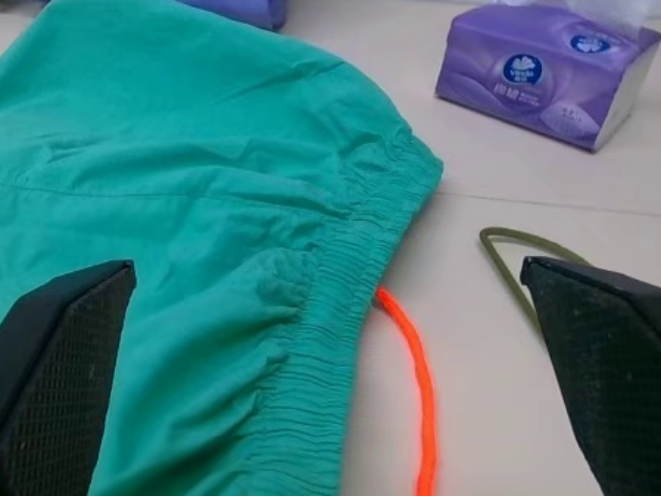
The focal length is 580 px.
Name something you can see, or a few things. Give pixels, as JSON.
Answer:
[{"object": "orange cord", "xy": [427, 430]}]

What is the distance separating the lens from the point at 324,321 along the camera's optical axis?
21.7 centimetres

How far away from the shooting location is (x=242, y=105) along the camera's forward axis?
0.348m

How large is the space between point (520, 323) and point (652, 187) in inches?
6.61

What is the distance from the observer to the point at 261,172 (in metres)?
0.287

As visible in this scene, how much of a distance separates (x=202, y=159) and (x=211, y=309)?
0.115 metres

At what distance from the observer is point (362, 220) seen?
0.900 ft

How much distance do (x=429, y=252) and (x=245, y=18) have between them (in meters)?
0.290

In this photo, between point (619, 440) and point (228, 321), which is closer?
point (619, 440)

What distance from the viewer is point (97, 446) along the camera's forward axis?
0.082m

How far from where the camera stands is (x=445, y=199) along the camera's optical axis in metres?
0.309

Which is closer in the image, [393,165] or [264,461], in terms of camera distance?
[264,461]

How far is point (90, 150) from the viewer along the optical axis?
0.931 feet

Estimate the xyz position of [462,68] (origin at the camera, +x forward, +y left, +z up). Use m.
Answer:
(0.404, -0.091, 0.124)

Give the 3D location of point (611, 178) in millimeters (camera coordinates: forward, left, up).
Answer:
(352, -163, 41)

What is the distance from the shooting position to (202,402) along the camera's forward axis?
0.584ft

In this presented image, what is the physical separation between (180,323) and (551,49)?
296mm

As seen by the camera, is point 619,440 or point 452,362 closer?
point 619,440
